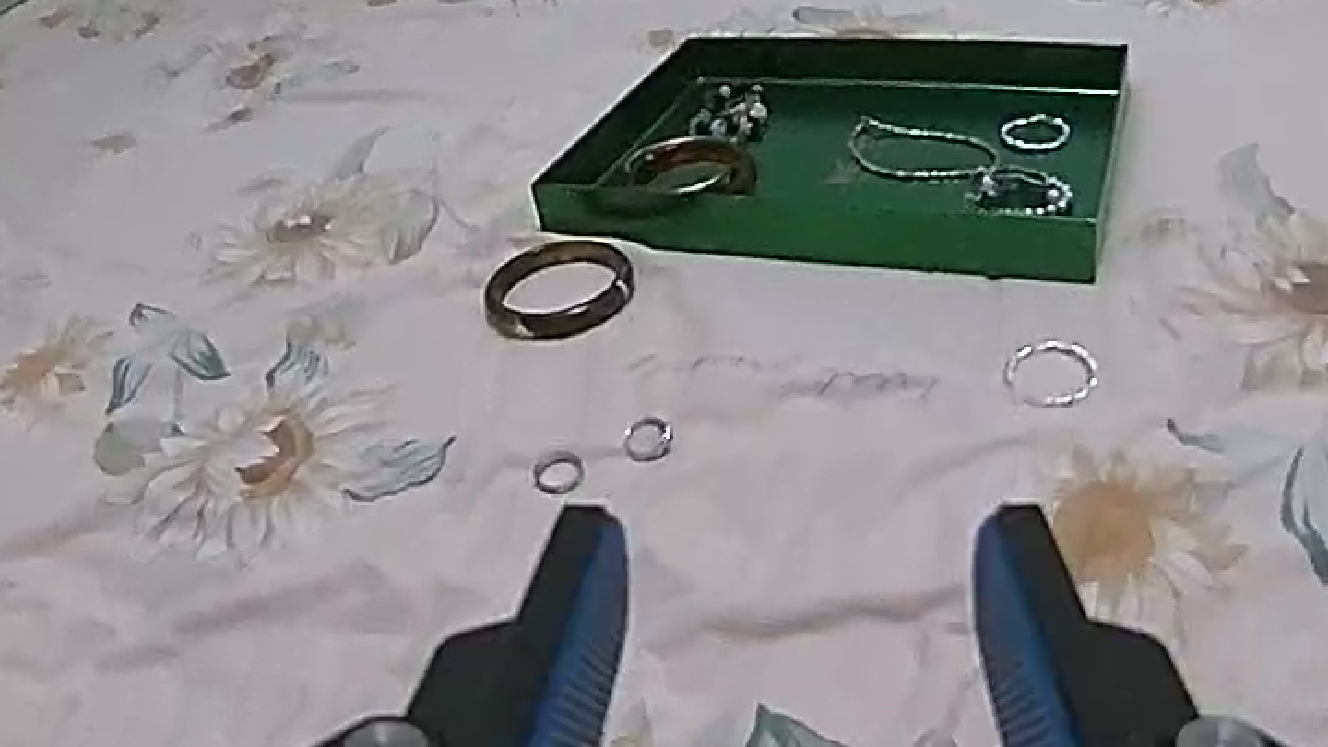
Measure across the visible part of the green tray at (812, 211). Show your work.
Real span ≈ 30.7 cm
Opposite edges: (585, 132), (1111, 164)
Span in pixels = √((1111 - 585)² + (164 - 132)²) = 527 px
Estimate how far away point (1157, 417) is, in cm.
42.7
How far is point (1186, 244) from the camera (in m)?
0.52
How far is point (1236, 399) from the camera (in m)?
0.43
